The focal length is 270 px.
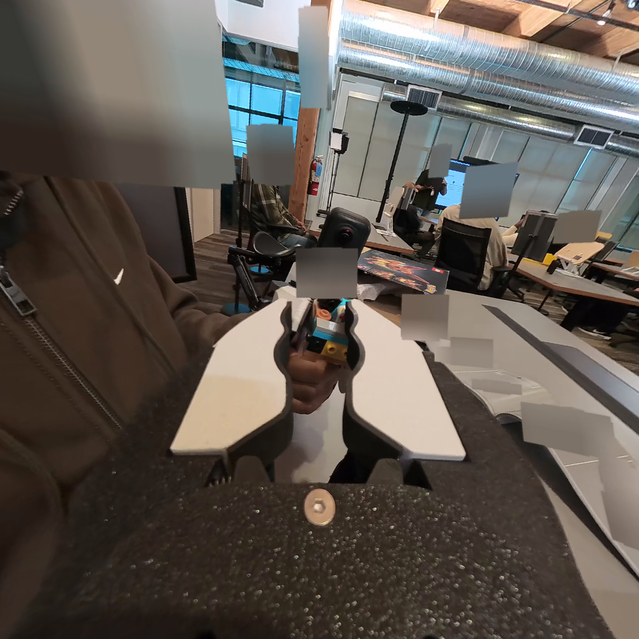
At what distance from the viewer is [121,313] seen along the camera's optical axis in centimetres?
25.2

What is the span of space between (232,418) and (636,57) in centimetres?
686.2

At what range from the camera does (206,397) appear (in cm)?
7.5

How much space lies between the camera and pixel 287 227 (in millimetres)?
2038

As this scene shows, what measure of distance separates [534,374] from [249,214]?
5.934 ft

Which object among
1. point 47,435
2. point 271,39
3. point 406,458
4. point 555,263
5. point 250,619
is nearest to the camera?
point 250,619

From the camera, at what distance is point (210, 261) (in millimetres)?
3071

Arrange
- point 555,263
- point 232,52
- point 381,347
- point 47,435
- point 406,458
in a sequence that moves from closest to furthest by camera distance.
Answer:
1. point 406,458
2. point 381,347
3. point 47,435
4. point 555,263
5. point 232,52

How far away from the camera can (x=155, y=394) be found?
0.847ft

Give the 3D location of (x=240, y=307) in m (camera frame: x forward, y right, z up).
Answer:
(2.192, -0.646, 0.102)

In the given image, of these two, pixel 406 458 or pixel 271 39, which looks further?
pixel 271 39

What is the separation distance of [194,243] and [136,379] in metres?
3.798

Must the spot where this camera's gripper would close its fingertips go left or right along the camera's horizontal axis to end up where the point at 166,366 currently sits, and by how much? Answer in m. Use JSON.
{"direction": "left", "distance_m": 0.161}

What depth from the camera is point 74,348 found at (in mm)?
201

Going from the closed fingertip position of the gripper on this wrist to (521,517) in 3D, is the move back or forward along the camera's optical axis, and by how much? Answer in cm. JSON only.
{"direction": "back", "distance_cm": 9.2}

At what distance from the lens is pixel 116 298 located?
0.826ft

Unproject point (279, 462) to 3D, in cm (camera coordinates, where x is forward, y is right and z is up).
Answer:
(25.3, -3.8, -13.5)

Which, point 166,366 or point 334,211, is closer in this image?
point 334,211

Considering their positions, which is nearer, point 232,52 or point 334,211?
point 334,211

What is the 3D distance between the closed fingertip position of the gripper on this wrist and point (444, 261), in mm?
2550

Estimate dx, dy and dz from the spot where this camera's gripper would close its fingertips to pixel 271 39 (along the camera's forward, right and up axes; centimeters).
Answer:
(318.1, -59.6, 347.0)

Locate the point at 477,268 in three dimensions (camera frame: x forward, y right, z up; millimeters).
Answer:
(2139, 1257, 410)

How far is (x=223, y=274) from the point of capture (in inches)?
110.49

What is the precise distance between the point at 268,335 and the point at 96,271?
0.762ft

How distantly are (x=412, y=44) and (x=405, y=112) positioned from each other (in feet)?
5.199

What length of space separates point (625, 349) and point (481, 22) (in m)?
4.804

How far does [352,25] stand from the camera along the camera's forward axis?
3507mm
